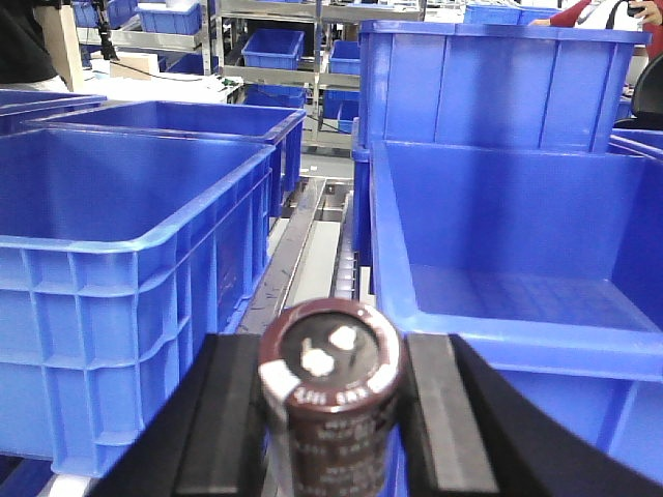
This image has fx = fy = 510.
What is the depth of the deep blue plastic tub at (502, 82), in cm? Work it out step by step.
Physical span ≈ 14.0 cm
Endpoints: (501, 147), (504, 26)
Apparent span = √((504 - 501)² + (147 - 26)²) = 121 px
Distance = focal length · physical span / apparent span = 510 · 14.0 / 121 = 59.0 cm
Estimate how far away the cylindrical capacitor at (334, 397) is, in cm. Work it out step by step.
Physical span ≈ 2.3 cm
Endpoints: (266, 397), (395, 397)
Apparent span = 395 - 266 = 129 px
Distance = focal length · physical span / apparent span = 510 · 2.3 / 129 = 9.1 cm
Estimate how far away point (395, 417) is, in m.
0.098
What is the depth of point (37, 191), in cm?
64.9
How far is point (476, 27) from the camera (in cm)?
60.2
